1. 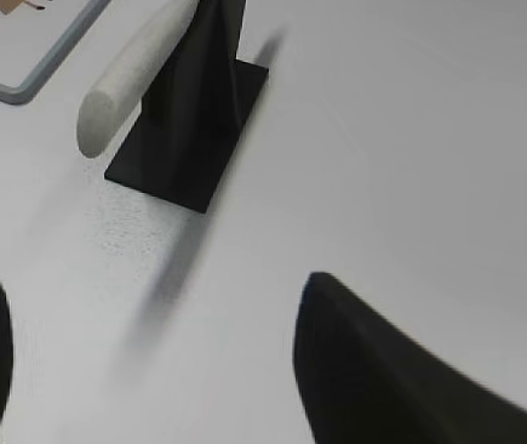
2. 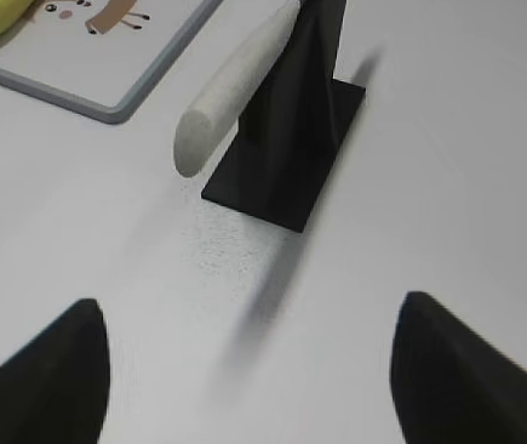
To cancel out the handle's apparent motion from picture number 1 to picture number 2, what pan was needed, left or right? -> right
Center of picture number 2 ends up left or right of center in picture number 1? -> left
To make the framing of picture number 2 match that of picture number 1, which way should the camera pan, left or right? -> right
